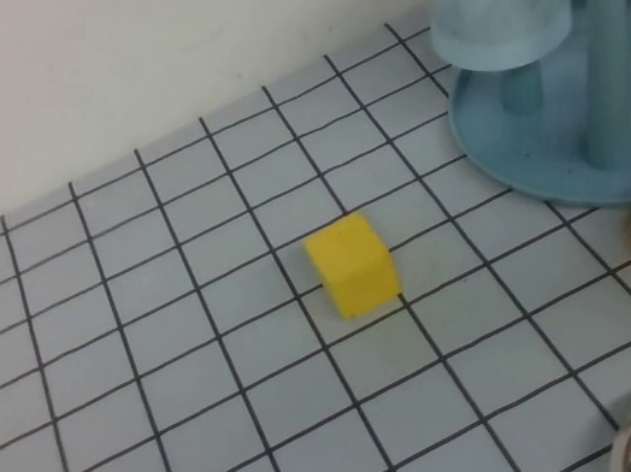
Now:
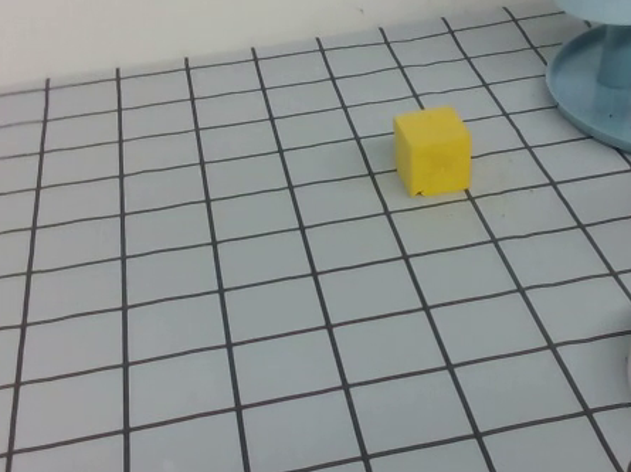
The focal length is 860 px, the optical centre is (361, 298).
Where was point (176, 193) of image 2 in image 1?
[103, 376]
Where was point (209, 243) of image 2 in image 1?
[151, 436]
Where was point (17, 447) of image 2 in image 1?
out of view
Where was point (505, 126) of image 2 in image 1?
[421, 195]
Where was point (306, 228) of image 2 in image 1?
[247, 390]
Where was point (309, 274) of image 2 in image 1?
[264, 452]
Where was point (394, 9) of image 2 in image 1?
[273, 63]
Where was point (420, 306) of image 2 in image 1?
[386, 468]
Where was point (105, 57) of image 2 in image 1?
out of view
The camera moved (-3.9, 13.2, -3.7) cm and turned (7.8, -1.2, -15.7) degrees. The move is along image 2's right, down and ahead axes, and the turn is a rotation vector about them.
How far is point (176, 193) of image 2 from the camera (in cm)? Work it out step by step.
In image 1: (103, 376)
Lens distortion: small
With the camera's turn undone = (103, 376) rotated by (-7.8, 1.2, 15.7) degrees = (91, 422)
Shift in y = 422 - 193 = 229 px
Pixels from centre = 422 - 298 = 124 px
Depth = (focal length * move down - pixels from centre * move ahead) / shift = (860 * 13.2 - 124 * (-3.7)) / 229 = (11352 - (-458.8)) / 229 = 11810.8 / 229 = 51.6 cm
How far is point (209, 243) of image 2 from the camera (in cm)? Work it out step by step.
In image 1: (151, 436)
Lens distortion: small
With the camera's turn undone = (151, 436) rotated by (-7.8, 1.2, 15.7) degrees = (118, 495)
Shift in y = 495 - 243 = 252 px
Pixels from centre = 495 - 298 = 197 px
Depth = (focal length * move down - pixels from centre * move ahead) / shift = (860 * 13.2 - 197 * (-3.7)) / 252 = (11352 - (-728.9)) / 252 = 12080.9 / 252 = 47.9 cm
